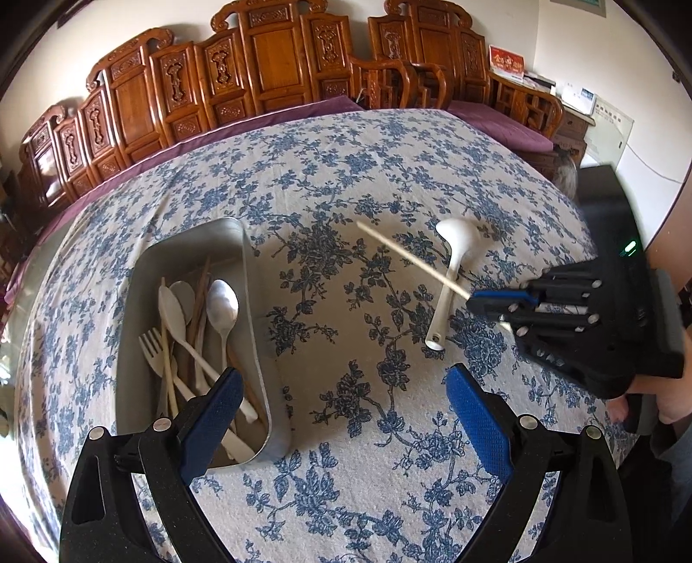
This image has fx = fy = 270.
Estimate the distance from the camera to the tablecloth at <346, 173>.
About 14.0 in
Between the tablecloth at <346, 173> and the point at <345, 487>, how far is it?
About 14.5 in
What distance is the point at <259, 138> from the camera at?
About 18.5 in
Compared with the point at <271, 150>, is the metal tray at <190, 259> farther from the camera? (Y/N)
N
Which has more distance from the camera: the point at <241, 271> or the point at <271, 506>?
The point at <241, 271>
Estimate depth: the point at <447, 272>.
About 9.3 in
